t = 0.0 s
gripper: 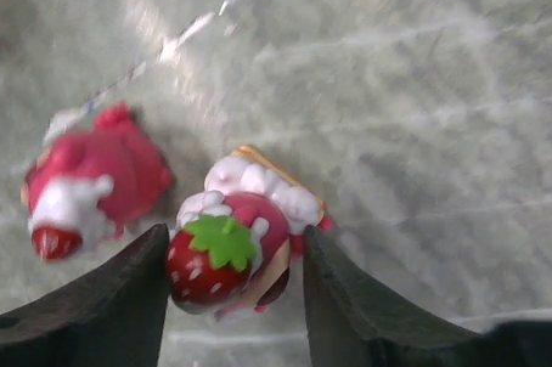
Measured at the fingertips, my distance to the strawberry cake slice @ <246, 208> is 1.8cm.
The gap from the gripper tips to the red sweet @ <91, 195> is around 4.5cm.
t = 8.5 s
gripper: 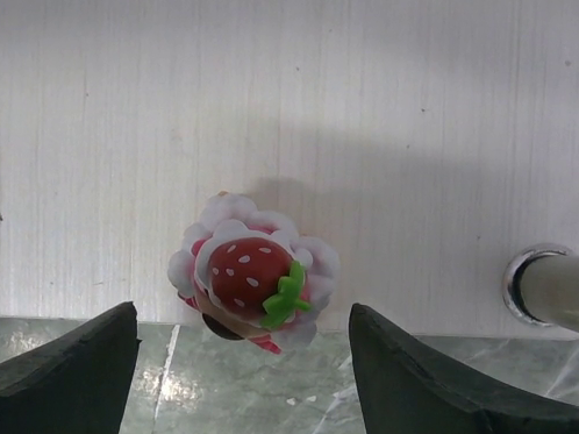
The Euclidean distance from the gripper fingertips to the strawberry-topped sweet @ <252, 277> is 4.1cm.
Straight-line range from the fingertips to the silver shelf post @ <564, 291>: 11.0cm.
